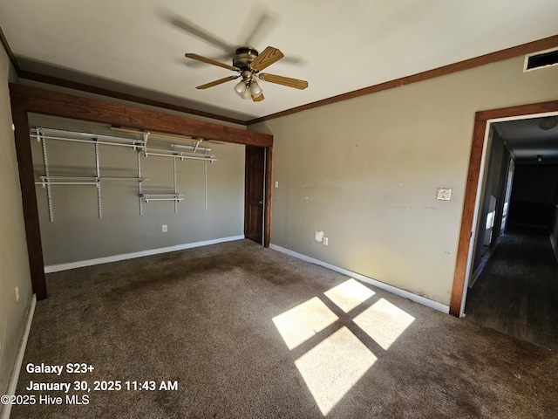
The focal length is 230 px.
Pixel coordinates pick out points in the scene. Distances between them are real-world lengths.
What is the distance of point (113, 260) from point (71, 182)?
1.32 meters

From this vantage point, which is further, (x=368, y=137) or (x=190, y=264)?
(x=190, y=264)

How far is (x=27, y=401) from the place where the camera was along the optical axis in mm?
1443

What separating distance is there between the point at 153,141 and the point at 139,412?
3706mm

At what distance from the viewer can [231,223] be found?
522 centimetres

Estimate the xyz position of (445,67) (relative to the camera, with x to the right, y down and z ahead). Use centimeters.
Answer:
(171, -146, 240)

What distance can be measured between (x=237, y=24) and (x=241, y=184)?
3569 mm

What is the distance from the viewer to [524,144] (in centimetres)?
482

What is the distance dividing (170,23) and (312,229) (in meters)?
3.10

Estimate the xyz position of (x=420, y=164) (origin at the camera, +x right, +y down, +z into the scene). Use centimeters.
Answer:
(163, -52, 268)

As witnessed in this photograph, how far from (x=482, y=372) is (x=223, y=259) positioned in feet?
11.2

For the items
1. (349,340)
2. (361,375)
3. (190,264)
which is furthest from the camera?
(190,264)

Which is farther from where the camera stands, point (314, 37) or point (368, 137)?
point (368, 137)

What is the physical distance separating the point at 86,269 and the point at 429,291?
460 cm

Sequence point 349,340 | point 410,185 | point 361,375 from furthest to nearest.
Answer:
1. point 410,185
2. point 349,340
3. point 361,375

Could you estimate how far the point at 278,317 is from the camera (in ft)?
7.89

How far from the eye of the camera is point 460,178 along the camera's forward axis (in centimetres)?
241

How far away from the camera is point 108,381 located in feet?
5.27

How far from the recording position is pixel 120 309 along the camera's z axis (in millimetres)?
2447

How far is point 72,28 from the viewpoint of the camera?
1.96 m

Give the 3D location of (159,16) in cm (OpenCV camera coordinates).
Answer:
(-91, -147, 178)

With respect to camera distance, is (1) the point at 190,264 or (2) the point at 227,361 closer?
(2) the point at 227,361

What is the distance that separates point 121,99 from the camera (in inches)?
138
